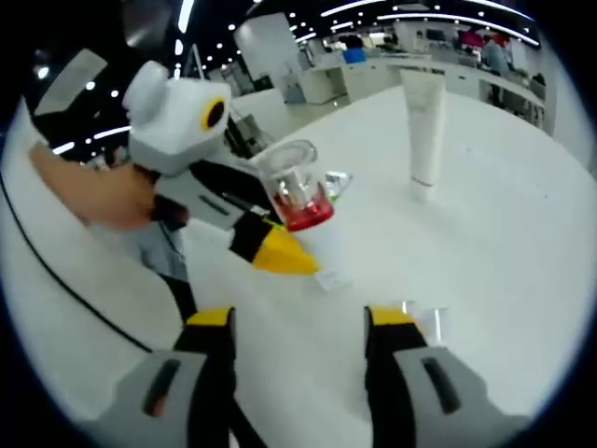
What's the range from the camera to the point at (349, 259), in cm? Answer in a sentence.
The estimated depth of the point at (349, 259) from the camera is 23.8 centimetres.
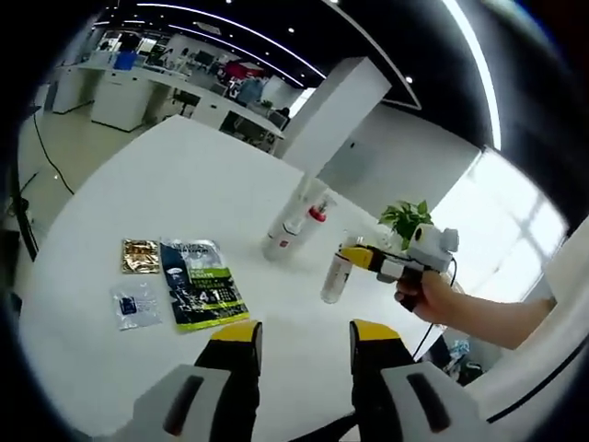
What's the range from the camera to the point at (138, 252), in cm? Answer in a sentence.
The estimated depth of the point at (138, 252) from the camera is 21.0 centimetres.
